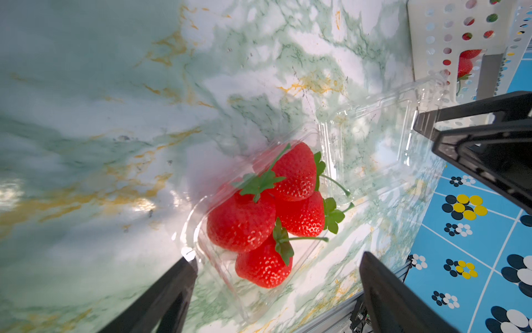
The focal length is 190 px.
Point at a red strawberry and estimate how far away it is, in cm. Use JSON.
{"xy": [294, 167], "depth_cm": 12.3}
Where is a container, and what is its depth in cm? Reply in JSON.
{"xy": [372, 165], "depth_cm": 26.1}
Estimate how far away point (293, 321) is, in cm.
24.3
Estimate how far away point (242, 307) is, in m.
0.175
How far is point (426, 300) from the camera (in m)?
0.621
